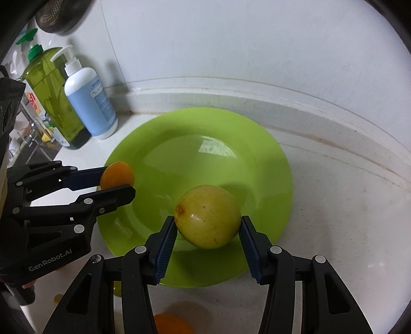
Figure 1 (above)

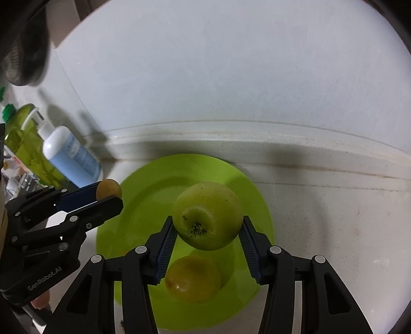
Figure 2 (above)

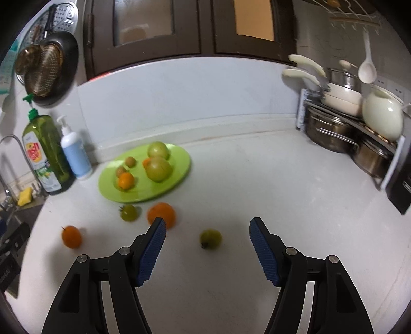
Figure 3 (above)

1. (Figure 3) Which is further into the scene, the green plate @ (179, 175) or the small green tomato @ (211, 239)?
the green plate
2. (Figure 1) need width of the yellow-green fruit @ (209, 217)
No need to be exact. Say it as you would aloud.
two inches
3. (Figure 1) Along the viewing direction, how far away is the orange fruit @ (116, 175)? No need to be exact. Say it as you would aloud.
five inches
